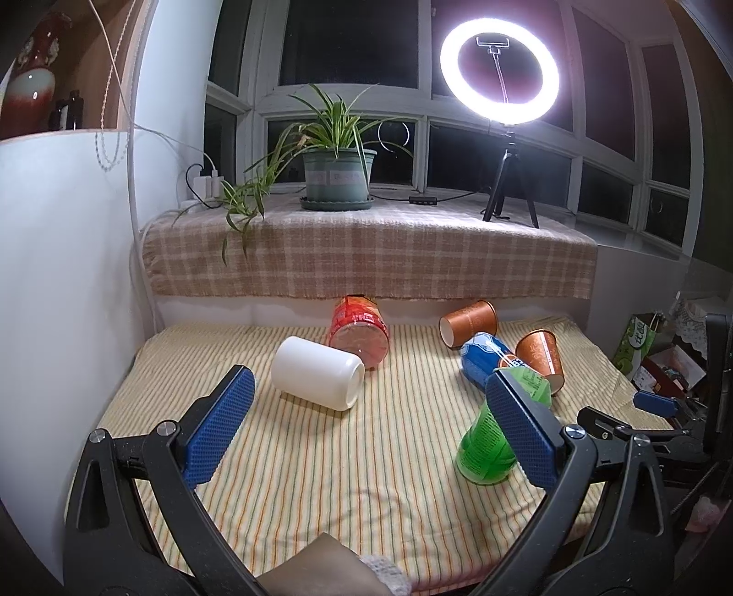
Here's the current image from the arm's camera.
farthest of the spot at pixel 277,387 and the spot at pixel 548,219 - The spot at pixel 548,219.
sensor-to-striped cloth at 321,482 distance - 23 cm.
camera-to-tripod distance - 48 cm.
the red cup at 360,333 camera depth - 37 cm.
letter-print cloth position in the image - Not in the image.
